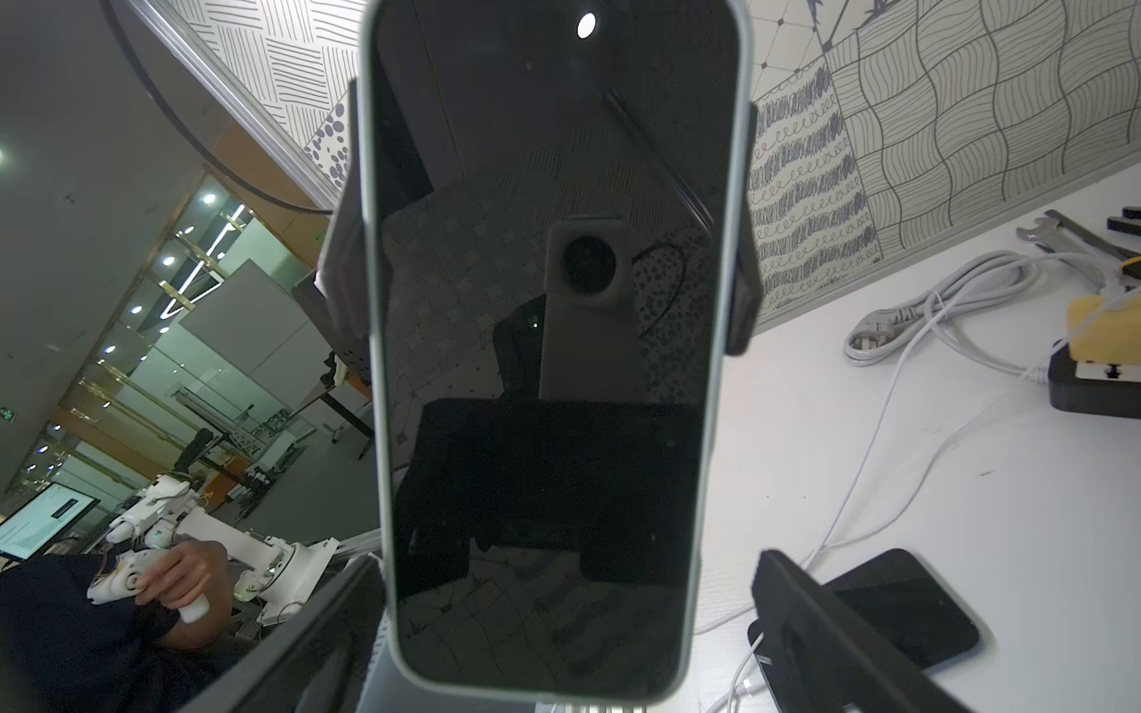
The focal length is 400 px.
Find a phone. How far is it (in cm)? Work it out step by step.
Location: (556, 120)
Opposite edges: (371, 352), (723, 352)
Size in pixels = 723 - 371 = 352 px
Physical size: about 7.2 cm
Depth = focal length * physical size / size in pixels = 400 * 7.2 / 352 = 8.2 cm
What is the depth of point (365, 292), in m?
0.08
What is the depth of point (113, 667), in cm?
66.1
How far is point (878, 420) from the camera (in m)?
0.38
